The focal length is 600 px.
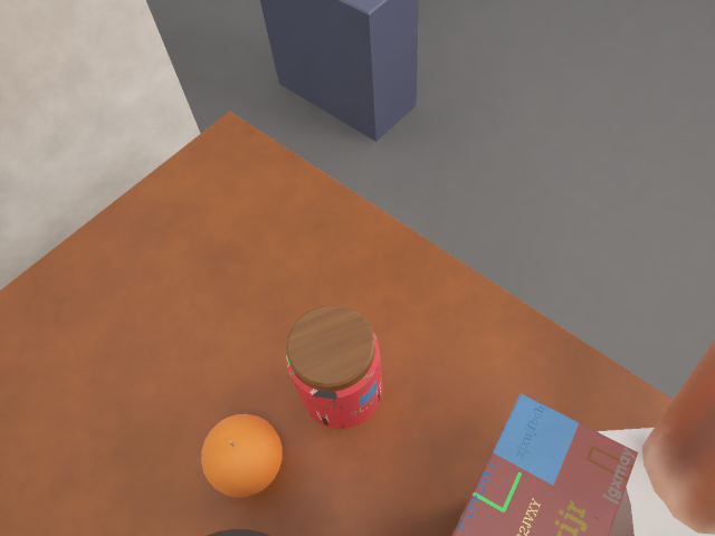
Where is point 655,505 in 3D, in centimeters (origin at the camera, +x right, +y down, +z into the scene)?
(17.0, 13.6, 34.1)

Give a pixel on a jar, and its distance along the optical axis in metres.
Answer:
[335, 365], 0.469 metres

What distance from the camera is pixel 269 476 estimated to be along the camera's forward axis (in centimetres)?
49.8

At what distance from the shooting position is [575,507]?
256 millimetres

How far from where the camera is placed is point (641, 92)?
173.7cm

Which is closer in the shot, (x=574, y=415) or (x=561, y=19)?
(x=574, y=415)

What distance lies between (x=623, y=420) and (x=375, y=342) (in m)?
0.24

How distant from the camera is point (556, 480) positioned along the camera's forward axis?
0.860 feet

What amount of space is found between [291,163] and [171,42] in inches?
59.70

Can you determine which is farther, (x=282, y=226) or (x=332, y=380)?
(x=282, y=226)

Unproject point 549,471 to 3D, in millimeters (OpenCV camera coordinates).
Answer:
(85, 90, 264)

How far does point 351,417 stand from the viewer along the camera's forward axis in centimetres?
52.3

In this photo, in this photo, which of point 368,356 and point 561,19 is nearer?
point 368,356

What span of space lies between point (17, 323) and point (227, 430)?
0.30 metres

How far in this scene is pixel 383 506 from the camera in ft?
1.69

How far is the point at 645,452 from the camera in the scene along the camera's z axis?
0.35 metres

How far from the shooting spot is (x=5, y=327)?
2.081 ft

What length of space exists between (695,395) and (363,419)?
0.31 meters
